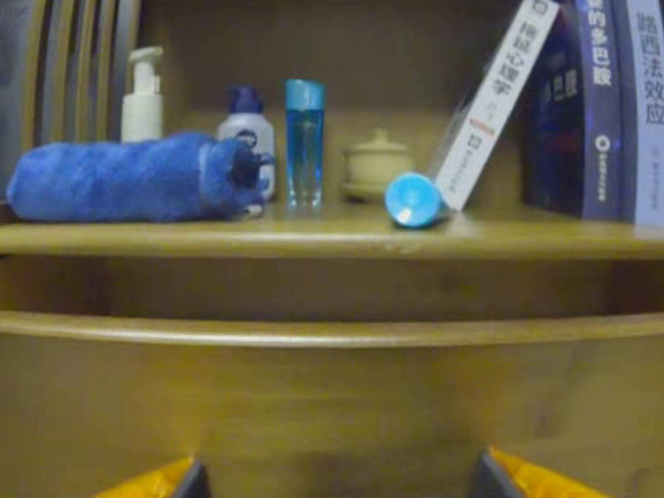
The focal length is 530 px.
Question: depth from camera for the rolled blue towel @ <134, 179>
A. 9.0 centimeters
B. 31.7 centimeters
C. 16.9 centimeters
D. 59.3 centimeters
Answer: B. 31.7 centimeters

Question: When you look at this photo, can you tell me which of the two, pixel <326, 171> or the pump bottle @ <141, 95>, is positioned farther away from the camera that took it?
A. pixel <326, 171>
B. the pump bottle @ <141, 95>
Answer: A. pixel <326, 171>

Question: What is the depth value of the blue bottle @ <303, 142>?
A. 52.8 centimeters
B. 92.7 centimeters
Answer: A. 52.8 centimeters

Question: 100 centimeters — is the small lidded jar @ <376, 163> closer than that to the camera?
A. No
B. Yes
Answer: B. Yes

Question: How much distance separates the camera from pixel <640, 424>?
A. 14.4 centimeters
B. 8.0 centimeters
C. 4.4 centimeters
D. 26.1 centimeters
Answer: A. 14.4 centimeters

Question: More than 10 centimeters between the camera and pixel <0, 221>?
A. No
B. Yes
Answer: B. Yes

